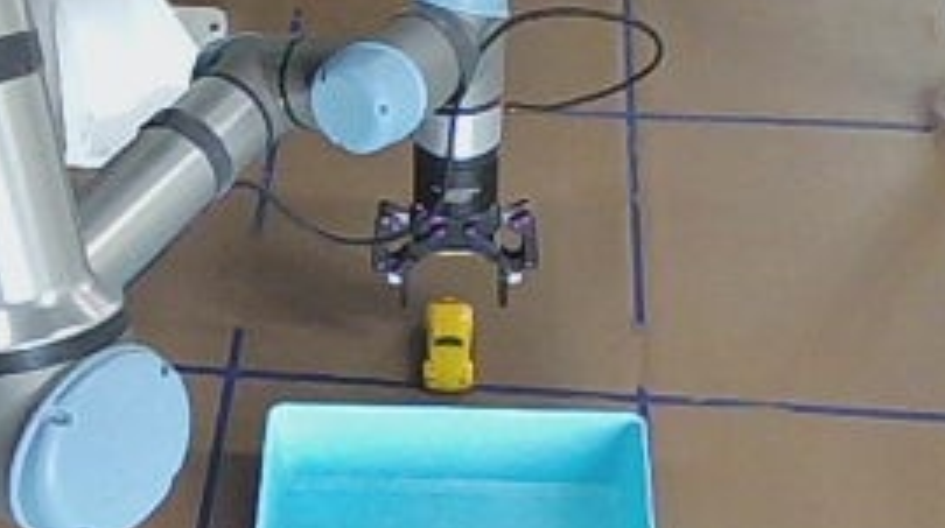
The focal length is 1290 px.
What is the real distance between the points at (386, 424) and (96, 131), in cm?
54.6
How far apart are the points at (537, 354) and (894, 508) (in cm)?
35.8
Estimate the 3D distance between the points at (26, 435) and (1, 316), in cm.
6.5
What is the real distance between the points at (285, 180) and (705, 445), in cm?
53.9
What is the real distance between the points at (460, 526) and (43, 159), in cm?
57.3
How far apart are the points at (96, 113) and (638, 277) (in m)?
0.62
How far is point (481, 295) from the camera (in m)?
1.30
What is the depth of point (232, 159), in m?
0.99
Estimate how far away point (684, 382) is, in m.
1.25
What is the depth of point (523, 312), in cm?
129.7
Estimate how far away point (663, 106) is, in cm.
147.8
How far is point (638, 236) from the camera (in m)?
1.35
